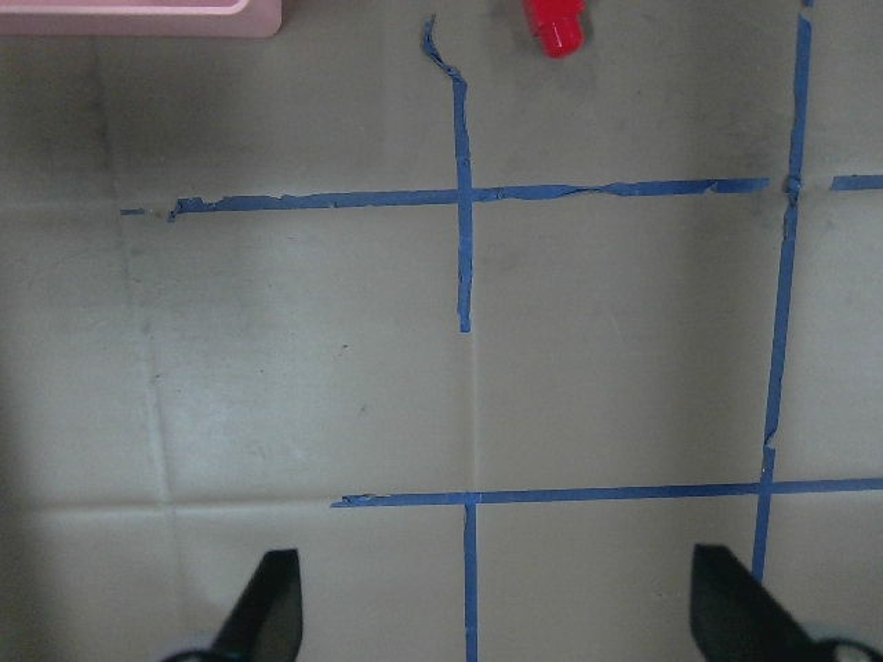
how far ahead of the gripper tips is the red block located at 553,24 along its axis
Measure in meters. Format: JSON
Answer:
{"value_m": 0.278}
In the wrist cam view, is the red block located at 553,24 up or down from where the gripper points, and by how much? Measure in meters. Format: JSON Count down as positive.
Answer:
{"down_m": -0.225}
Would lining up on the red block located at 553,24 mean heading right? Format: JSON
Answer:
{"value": true}
